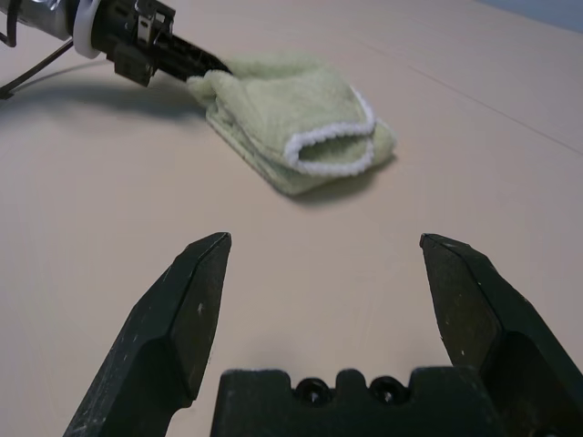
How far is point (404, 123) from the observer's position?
1.210 feet

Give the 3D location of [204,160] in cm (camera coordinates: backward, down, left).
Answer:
(-28.3, -4.5, 6.5)

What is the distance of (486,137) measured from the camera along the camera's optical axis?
0.369m

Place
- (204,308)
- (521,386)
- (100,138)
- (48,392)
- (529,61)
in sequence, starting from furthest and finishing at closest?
1. (529,61)
2. (100,138)
3. (48,392)
4. (204,308)
5. (521,386)

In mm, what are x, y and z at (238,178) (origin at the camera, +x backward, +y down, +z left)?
(-270, -29, 37)

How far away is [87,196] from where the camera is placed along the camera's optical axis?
0.244 metres

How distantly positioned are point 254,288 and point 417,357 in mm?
95

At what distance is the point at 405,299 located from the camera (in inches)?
8.31

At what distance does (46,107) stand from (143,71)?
0.099m

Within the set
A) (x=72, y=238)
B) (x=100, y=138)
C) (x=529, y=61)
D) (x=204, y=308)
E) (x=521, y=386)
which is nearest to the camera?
(x=521, y=386)

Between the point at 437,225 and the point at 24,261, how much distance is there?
26.7 centimetres

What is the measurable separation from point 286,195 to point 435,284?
0.165 m

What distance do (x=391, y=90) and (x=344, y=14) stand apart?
32.0cm

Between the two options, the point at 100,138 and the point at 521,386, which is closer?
the point at 521,386

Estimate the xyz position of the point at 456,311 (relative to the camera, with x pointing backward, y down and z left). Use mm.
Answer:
(-94, 25, -45)

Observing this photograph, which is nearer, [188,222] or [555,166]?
[188,222]

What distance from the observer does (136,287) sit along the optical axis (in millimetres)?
198

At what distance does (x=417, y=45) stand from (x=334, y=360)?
0.553 m

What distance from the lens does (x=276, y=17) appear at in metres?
0.584

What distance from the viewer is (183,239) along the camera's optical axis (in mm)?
226

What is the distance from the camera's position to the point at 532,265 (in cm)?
24.4

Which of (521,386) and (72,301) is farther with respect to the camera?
(72,301)

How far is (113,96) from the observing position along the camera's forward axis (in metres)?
0.341
